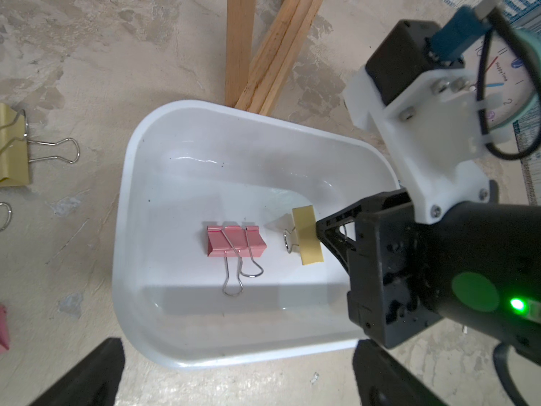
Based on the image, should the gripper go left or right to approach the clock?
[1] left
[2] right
2

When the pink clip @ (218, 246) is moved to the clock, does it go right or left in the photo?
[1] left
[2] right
2

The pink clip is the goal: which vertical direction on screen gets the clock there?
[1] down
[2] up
1

